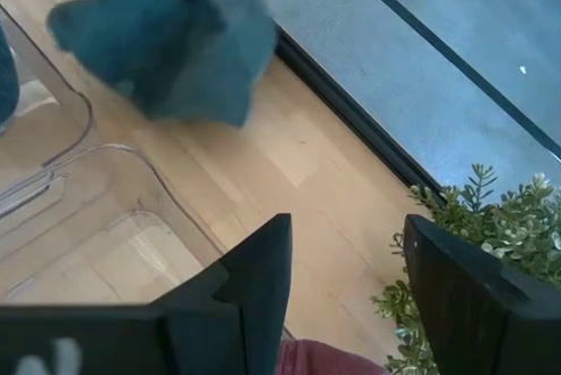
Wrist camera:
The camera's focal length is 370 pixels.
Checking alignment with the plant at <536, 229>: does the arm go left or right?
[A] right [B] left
A

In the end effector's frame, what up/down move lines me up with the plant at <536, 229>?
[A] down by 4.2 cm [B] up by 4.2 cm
A

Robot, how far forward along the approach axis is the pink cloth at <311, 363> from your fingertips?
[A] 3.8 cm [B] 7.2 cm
A

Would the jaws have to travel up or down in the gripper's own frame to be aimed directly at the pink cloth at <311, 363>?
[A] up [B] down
B

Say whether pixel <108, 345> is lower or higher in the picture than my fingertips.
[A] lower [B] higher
A

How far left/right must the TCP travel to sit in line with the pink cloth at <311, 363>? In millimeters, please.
Left by 13 mm

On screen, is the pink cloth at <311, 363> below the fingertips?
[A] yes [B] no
A

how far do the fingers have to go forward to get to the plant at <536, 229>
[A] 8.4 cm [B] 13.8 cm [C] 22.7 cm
A

